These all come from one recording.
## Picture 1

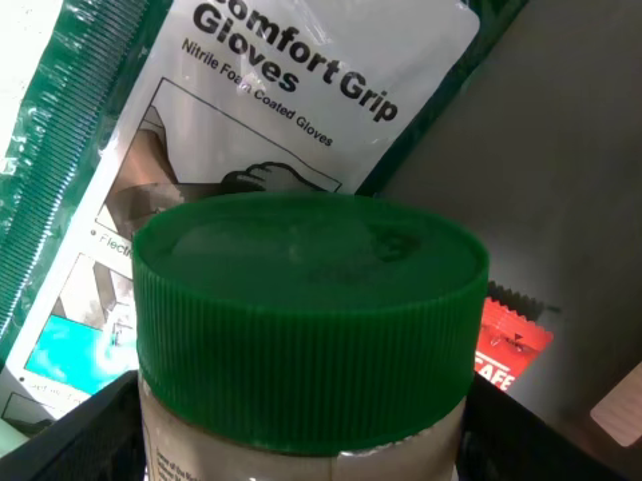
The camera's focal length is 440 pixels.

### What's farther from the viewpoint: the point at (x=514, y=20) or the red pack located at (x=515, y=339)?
red pack located at (x=515, y=339)

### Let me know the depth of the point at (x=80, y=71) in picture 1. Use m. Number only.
0.091

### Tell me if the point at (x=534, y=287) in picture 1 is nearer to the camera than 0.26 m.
yes

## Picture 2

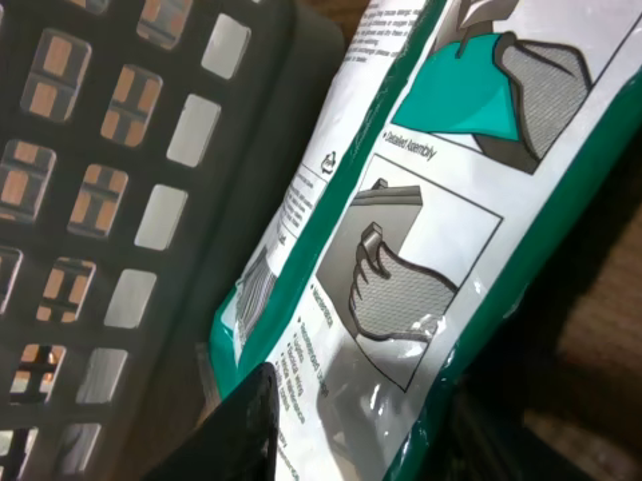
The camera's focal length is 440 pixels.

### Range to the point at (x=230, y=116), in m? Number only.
0.176

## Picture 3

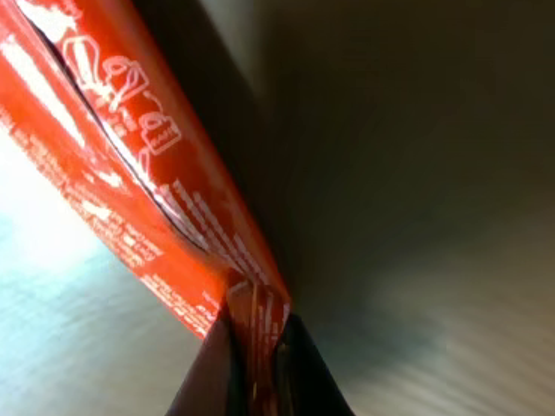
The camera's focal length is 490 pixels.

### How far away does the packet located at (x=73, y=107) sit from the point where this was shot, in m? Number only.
0.065

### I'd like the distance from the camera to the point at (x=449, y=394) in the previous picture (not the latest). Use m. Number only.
0.075

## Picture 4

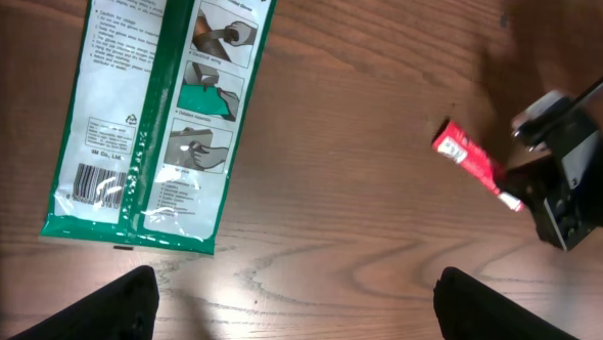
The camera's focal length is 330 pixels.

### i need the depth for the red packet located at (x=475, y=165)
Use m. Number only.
0.388

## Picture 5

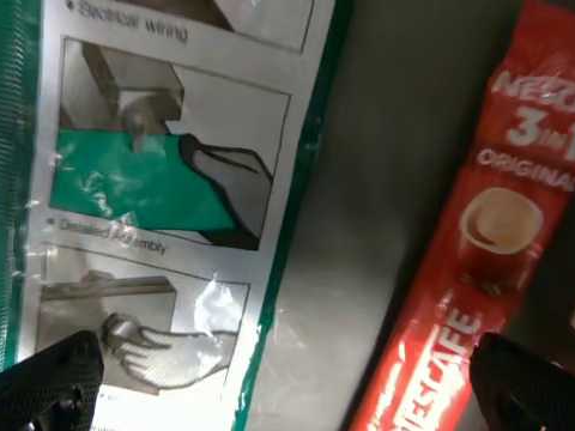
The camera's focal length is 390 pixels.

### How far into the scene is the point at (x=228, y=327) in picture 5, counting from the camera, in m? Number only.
0.112

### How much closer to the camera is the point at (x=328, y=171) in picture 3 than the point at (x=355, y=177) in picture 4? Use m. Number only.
0.270

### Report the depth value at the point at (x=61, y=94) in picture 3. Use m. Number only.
0.063

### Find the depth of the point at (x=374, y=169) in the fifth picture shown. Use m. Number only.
0.103

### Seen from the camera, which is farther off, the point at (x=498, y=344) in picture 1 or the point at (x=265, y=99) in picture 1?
point at (x=498, y=344) in picture 1

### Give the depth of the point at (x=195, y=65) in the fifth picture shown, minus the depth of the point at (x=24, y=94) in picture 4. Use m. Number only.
-0.152

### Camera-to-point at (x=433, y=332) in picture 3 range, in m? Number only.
0.107

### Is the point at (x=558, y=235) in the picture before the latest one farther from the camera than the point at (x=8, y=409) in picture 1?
yes

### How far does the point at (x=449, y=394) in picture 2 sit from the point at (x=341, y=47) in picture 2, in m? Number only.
0.170

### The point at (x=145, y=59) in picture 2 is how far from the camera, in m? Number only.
0.153

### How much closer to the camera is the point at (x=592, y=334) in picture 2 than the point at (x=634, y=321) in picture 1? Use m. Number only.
0.050

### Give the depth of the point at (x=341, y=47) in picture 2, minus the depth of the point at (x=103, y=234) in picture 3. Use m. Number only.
0.119

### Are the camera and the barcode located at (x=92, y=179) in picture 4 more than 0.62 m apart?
no

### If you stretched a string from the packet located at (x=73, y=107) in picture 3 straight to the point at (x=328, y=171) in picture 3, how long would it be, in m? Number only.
0.041

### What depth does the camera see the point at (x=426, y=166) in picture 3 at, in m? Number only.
0.083

